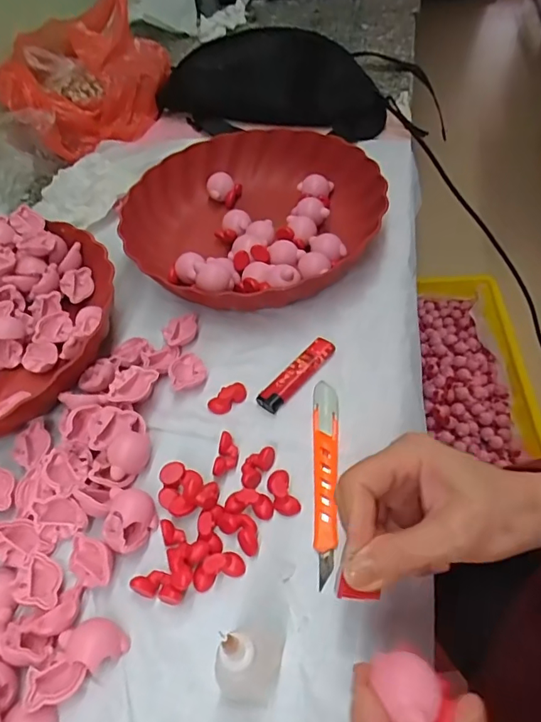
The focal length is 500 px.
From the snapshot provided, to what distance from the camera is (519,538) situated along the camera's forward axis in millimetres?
242

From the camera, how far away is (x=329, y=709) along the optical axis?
0.861 feet

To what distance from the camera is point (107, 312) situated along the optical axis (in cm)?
44.8

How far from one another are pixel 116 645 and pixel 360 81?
604 mm

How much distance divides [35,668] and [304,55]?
0.631 metres

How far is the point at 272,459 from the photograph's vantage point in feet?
1.145

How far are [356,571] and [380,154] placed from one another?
508 mm

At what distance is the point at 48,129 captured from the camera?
58.1cm

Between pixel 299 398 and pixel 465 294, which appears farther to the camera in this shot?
pixel 465 294

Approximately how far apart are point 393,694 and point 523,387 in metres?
1.058

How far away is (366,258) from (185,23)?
0.640m

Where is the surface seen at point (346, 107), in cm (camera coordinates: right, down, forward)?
(9.3, -30.8, 61.0)

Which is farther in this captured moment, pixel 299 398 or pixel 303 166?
pixel 303 166

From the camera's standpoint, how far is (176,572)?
29.4 cm

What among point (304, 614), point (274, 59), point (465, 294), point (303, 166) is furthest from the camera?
point (465, 294)

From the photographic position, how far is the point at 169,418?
0.383 m

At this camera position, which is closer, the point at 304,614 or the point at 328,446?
the point at 304,614

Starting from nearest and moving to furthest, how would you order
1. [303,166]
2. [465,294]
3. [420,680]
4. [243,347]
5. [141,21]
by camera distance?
1. [420,680]
2. [243,347]
3. [303,166]
4. [141,21]
5. [465,294]

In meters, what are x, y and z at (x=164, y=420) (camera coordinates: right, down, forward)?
(-0.081, 0.045, 0.383)

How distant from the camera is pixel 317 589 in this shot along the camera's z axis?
30.1 centimetres

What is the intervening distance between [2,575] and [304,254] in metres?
0.329

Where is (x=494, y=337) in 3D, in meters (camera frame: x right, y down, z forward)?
(0.549, -0.058, 1.234)

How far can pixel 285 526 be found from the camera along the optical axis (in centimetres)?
32.7
